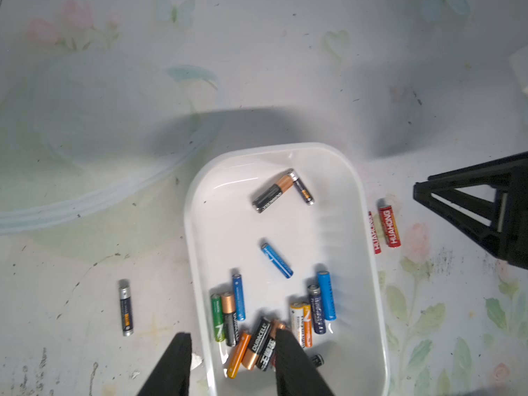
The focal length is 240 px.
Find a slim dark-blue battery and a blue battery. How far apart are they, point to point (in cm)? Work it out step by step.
Slim dark-blue battery: at (236, 277), depth ≈ 24.4 cm
Blue battery: at (266, 249), depth ≈ 25.0 cm
Difference in the image plane ≈ 4.1 cm
Depth difference = 25.0 − 24.4 = 0.6 cm
Straight-line distance = √(difference in the image plane² + depth difference²) = √(4.1² + 0.6²) = 4.1 cm
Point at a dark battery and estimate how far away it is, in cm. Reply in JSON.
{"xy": [231, 331], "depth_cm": 23.7}
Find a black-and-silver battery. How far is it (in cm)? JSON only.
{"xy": [124, 288], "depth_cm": 22.1}
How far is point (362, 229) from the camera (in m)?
0.213
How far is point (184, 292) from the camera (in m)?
0.239
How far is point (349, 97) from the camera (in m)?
0.286
